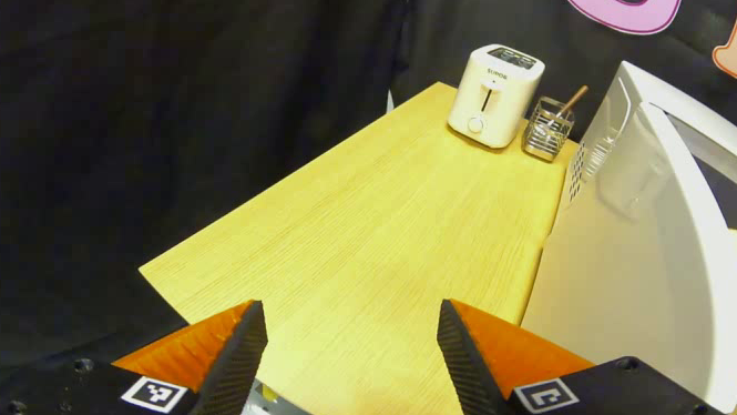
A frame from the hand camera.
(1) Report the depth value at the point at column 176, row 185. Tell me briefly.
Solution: That's 52.5 centimeters.
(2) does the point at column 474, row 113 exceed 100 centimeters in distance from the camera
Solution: No
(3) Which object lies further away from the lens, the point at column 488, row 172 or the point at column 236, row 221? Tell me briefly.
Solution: The point at column 488, row 172 is the more distant one.
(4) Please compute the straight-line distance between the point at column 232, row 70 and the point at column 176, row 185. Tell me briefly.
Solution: Somewhere around 23.4 centimeters.
